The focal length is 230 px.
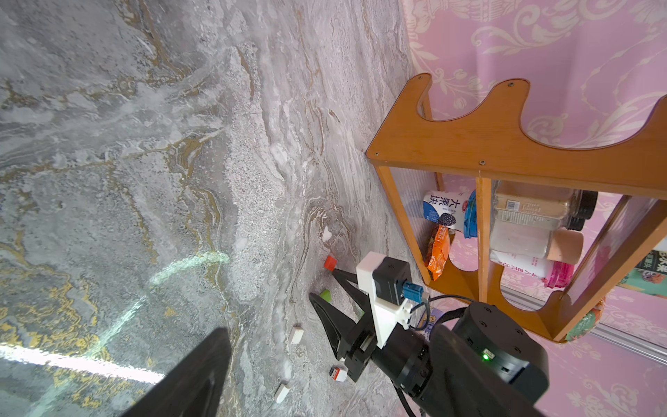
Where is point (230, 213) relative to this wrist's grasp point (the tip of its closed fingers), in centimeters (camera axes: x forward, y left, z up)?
(11.9, 9.2, 4.3)

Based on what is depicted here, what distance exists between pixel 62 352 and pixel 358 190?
322 mm

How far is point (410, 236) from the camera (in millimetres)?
493

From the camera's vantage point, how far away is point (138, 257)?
17.0 centimetres

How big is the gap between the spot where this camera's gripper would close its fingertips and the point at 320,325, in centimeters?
28.4

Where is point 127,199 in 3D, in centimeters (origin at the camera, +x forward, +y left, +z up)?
(15.9, 13.9, 0.3)

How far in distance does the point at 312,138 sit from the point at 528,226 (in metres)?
0.370

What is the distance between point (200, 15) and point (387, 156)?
243mm

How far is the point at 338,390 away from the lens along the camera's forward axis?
432 millimetres

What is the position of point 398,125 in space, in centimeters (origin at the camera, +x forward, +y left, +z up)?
(35.2, -10.2, 11.2)

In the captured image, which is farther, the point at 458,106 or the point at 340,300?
the point at 458,106

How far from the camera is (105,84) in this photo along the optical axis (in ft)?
0.463

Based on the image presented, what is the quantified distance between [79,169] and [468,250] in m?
0.921

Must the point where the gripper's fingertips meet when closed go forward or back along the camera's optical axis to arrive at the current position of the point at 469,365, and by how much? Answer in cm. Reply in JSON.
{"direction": "back", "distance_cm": 2.4}

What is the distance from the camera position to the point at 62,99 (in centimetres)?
13.0

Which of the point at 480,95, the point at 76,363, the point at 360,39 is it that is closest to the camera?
the point at 76,363

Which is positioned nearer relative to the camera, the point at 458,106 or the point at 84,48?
the point at 84,48

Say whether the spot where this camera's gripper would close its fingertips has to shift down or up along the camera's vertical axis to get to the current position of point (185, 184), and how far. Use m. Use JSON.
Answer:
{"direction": "up", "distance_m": 0.066}

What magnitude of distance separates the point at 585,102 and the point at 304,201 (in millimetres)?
436

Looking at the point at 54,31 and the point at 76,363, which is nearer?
the point at 54,31

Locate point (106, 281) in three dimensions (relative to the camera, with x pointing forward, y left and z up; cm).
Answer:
(15.9, 15.3, -4.9)

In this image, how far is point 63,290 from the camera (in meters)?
0.144

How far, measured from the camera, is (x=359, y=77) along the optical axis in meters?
0.313

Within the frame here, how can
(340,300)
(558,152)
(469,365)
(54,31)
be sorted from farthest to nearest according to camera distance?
1. (340,300)
2. (558,152)
3. (54,31)
4. (469,365)

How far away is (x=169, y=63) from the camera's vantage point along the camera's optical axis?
6.38 inches

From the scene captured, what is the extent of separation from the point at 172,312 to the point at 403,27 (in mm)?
461

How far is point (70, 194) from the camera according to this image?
0.139 metres
